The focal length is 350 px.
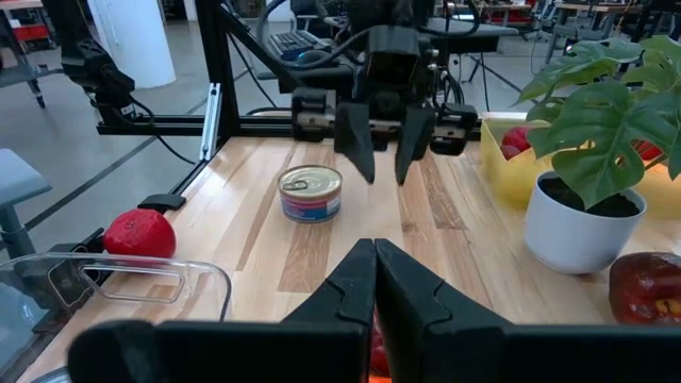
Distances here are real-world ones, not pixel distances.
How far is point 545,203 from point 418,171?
0.240 meters

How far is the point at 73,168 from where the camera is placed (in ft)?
7.780

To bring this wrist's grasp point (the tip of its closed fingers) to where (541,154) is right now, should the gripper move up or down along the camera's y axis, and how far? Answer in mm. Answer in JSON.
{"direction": "up", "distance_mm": 51}

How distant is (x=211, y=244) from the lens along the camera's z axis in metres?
0.412

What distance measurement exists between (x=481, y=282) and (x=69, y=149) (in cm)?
320.4

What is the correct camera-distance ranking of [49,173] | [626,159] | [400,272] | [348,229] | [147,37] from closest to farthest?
[400,272] → [626,159] → [348,229] → [49,173] → [147,37]

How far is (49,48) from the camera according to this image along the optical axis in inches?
148.41

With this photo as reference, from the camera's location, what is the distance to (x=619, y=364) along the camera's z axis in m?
0.035

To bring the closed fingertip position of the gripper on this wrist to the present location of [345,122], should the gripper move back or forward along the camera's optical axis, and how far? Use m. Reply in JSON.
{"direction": "forward", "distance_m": 0.214}

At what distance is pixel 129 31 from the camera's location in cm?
348.6

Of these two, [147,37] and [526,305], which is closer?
[526,305]

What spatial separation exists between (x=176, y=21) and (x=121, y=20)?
2266mm

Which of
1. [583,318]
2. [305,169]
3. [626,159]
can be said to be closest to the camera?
[626,159]

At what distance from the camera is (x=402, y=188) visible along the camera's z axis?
52.1 cm

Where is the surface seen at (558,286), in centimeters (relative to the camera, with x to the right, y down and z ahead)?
(22.3, 9.6, 35.0)

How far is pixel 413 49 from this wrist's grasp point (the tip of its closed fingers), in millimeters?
249

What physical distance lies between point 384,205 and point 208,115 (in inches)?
14.66

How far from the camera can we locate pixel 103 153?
8.449 ft

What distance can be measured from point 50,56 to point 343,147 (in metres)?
4.794

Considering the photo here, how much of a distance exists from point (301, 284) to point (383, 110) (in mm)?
195

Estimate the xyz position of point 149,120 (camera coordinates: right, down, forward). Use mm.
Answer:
(-399, -152, 720)

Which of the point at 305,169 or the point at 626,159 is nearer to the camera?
the point at 626,159

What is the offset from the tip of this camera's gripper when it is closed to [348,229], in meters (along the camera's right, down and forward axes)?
(0.000, 0.027, 0.326)

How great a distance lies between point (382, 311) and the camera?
87 millimetres

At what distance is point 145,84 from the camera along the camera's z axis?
3779mm

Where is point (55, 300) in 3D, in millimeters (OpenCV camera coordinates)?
(-258, 97, 311)

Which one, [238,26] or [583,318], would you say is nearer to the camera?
[583,318]
